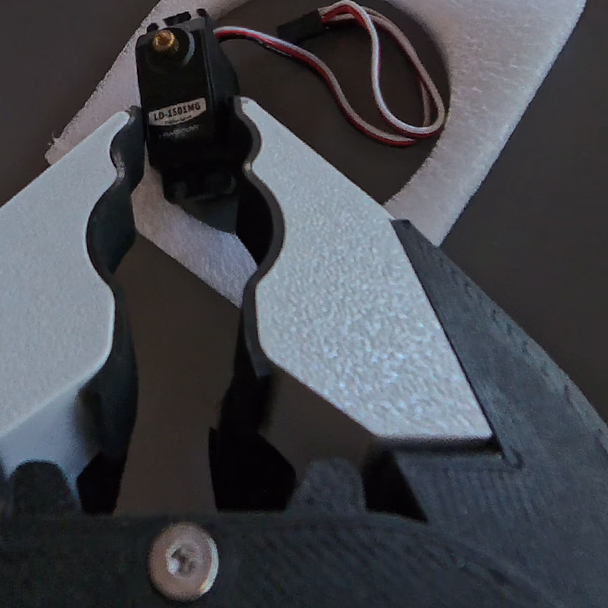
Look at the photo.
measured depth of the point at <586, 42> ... 6.1 inches
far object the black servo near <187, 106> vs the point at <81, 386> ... the black servo near <187, 106>
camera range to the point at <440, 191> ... 6.0 inches
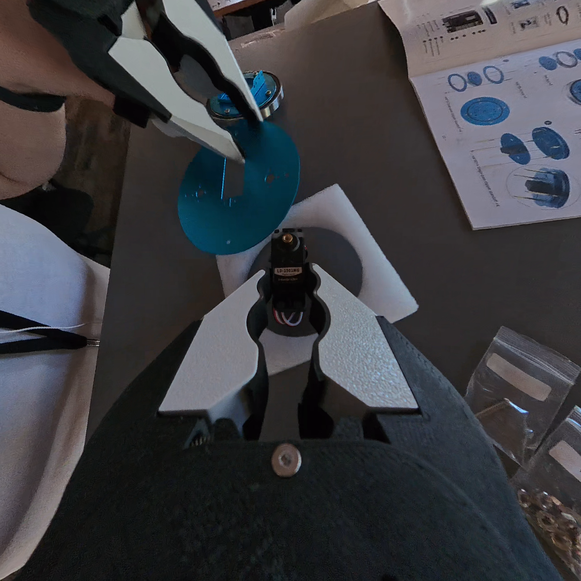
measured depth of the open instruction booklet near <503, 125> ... 8.6 inches
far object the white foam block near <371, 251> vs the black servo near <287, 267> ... the white foam block
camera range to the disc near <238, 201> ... 7.8 inches
